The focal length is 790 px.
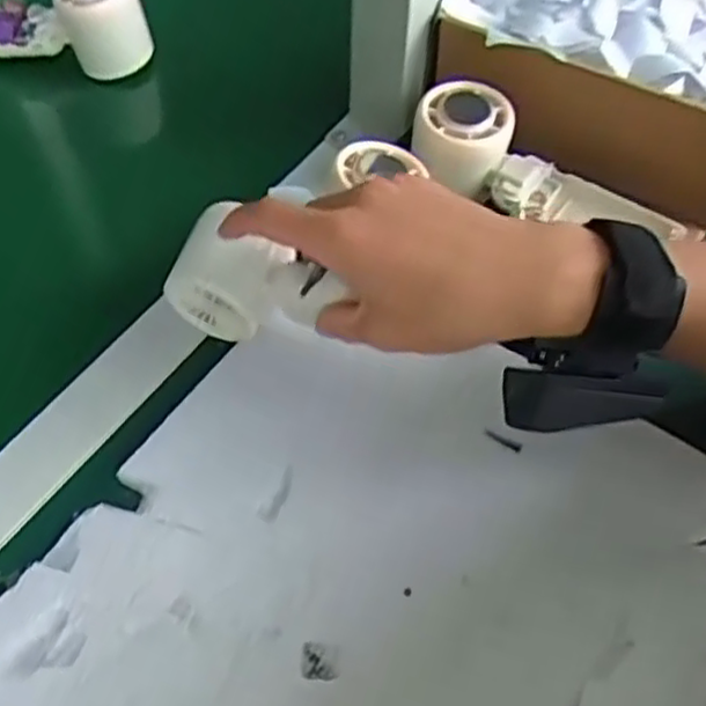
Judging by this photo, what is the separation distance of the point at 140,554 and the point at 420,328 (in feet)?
0.546

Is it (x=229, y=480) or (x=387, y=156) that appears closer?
(x=229, y=480)

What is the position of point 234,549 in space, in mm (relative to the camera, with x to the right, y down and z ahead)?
(-56, 93, 364)

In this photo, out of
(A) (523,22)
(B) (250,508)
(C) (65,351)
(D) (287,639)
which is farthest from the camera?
(C) (65,351)

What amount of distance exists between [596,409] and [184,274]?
0.713 feet

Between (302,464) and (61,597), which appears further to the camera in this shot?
(302,464)

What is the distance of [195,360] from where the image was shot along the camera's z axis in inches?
17.34

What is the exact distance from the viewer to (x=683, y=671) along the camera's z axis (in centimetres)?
33.3

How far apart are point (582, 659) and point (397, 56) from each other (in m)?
0.377

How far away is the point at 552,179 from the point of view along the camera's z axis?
1.605ft

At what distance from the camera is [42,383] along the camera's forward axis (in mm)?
818

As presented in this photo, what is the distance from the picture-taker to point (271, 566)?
1.181 ft

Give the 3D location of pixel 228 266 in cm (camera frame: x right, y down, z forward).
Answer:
(-6.6, -4.5, 42.1)

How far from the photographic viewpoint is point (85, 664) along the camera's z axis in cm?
32.9

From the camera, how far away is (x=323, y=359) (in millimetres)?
415

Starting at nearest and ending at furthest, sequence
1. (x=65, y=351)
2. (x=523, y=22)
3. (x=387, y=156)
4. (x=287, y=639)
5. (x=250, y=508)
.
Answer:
(x=287, y=639)
(x=250, y=508)
(x=387, y=156)
(x=523, y=22)
(x=65, y=351)

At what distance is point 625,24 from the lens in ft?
1.638

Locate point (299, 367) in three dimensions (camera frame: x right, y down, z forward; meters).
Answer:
(-0.029, 0.008, 0.416)

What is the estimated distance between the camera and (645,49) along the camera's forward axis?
19.33 inches

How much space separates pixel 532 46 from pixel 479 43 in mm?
31

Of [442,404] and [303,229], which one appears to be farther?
[442,404]

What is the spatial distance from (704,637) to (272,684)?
18.9 cm

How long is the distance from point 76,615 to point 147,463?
0.083 meters
